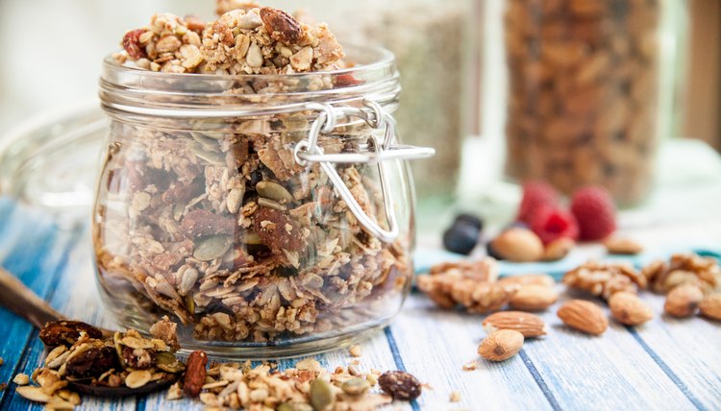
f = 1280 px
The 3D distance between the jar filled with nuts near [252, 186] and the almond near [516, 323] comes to 0.105 m.
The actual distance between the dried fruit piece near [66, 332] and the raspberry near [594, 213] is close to 0.238 m.
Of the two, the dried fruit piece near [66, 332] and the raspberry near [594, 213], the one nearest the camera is the dried fruit piece.
